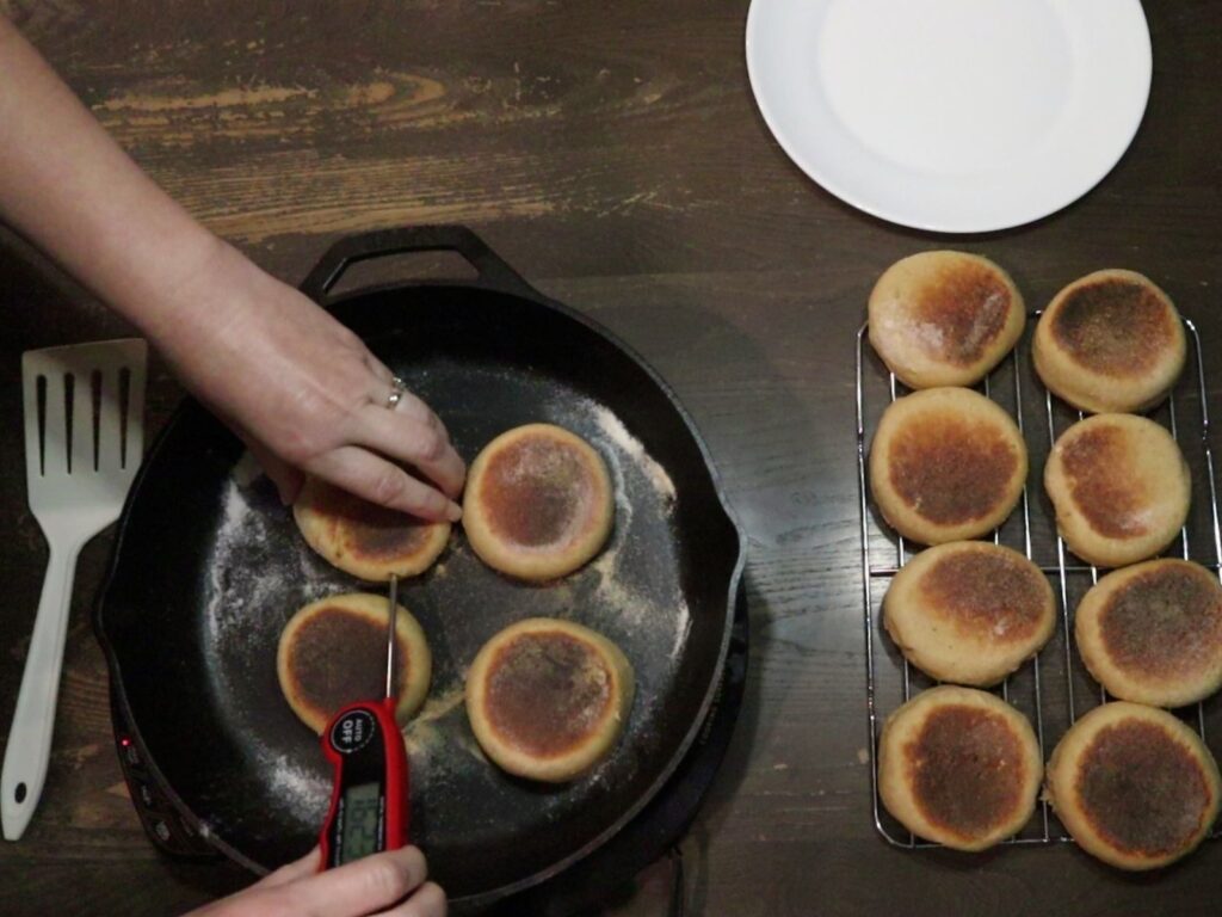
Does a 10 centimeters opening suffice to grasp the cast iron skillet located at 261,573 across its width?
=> No.
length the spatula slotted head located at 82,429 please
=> 9.7 centimeters.
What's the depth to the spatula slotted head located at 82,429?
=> 77.7 centimeters.
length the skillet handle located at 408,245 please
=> 10.7 centimeters.
